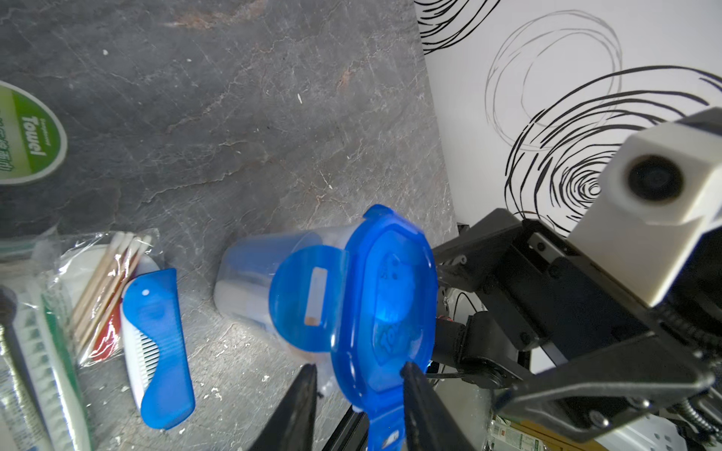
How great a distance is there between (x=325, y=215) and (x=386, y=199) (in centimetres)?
12.2

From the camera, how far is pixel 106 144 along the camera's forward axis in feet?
0.496

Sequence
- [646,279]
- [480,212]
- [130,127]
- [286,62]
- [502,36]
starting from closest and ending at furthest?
[646,279] → [130,127] → [286,62] → [502,36] → [480,212]

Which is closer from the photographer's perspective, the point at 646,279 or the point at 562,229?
the point at 646,279

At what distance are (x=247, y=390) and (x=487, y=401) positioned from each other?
2.349 ft

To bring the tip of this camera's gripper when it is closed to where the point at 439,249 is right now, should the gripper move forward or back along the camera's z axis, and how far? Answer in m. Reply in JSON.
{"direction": "forward", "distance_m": 0.066}

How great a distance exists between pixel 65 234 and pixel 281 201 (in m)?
0.136

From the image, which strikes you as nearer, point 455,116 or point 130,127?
point 130,127

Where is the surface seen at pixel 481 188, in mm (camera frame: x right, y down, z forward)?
(278, -83, 568)

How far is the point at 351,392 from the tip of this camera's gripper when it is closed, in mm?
10

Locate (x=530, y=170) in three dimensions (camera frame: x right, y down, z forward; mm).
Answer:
(341, -107, 501)

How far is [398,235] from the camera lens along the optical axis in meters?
0.120

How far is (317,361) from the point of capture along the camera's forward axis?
9.8 centimetres

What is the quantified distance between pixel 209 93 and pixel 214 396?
21.8 centimetres

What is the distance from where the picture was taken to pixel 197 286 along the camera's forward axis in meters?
0.185

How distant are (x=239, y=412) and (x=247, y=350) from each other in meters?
0.045

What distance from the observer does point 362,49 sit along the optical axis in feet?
1.110

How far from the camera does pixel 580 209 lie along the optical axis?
48.1 centimetres

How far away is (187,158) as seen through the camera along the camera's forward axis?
18.3 cm

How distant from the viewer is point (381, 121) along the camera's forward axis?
14.44 inches

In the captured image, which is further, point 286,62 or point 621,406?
point 286,62

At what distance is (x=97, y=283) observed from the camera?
142 millimetres

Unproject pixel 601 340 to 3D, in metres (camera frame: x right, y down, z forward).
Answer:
(0.131, 0.057, 0.136)

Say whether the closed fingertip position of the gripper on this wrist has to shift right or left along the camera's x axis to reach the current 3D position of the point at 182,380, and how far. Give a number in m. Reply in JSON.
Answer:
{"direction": "left", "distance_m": 0.118}

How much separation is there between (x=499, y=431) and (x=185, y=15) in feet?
3.247

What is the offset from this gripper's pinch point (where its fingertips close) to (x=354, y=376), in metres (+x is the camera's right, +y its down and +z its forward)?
(-0.002, 0.002, 0.001)

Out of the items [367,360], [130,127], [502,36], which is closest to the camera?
[367,360]
